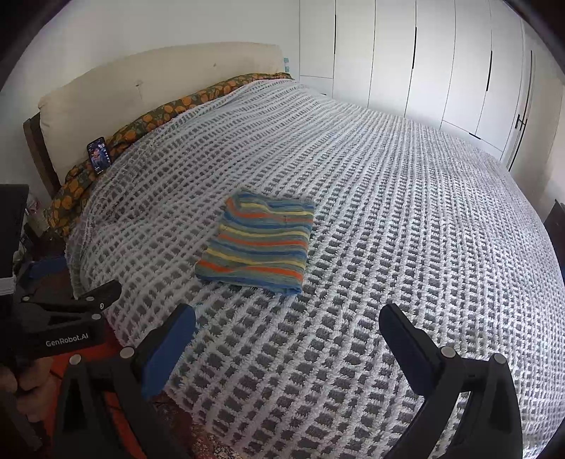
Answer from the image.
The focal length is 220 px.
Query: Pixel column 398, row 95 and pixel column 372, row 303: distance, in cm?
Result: 225.9 centimeters
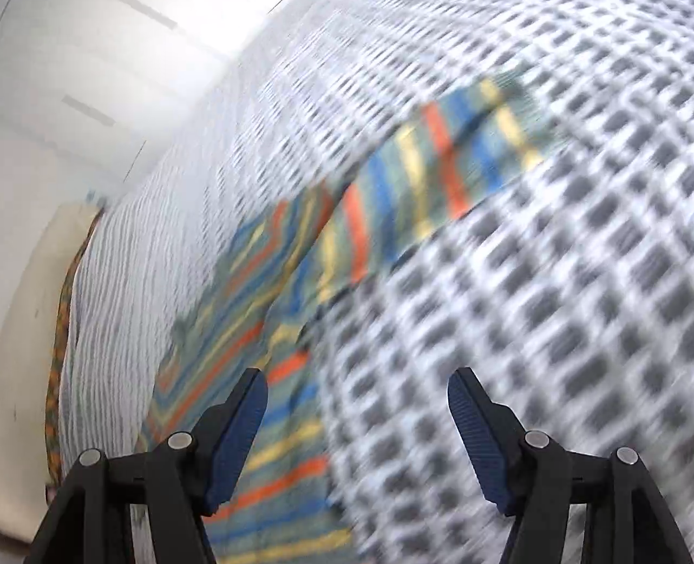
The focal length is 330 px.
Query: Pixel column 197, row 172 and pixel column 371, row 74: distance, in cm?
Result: 61.7 centimeters
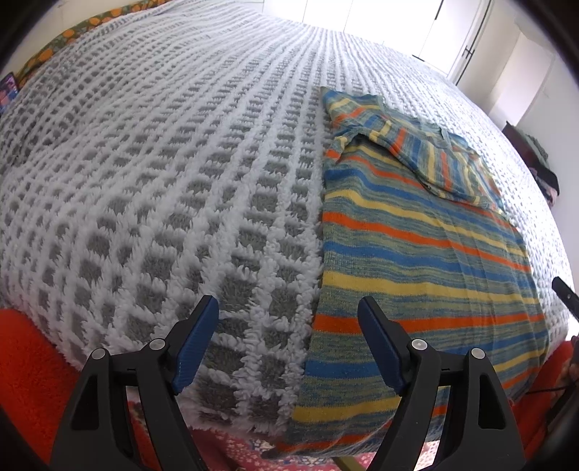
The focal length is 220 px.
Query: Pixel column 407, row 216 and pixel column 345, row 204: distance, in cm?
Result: 6.7 centimeters
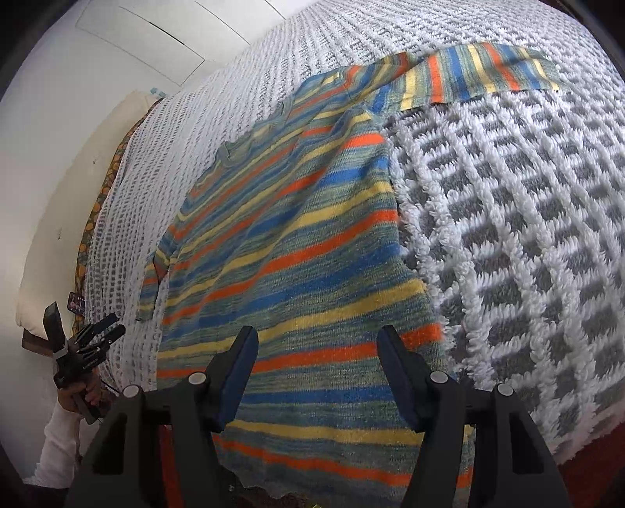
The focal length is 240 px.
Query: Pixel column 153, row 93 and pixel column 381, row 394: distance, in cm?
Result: 231.5 centimeters
